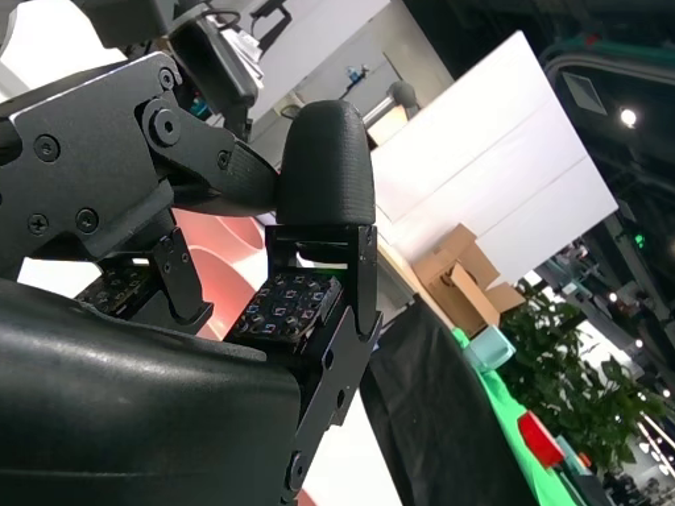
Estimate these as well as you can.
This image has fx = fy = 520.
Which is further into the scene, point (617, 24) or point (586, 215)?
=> Point (617, 24)
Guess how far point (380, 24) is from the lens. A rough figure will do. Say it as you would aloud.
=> Four hundred fifty-eight centimetres
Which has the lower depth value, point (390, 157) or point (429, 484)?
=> Point (429, 484)
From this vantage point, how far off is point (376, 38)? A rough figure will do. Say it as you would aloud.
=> Four hundred sixty centimetres
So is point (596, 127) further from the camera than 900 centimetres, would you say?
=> No
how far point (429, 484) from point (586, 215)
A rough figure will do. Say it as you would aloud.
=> Two hundred three centimetres
